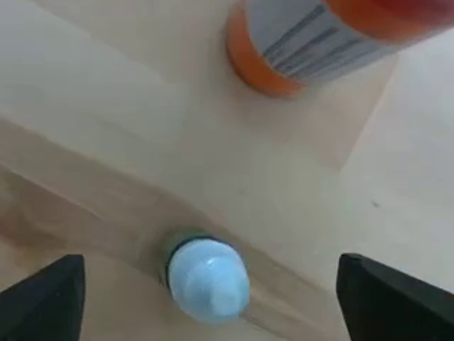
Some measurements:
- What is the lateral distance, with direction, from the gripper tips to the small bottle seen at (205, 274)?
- 0.2 inches to the left
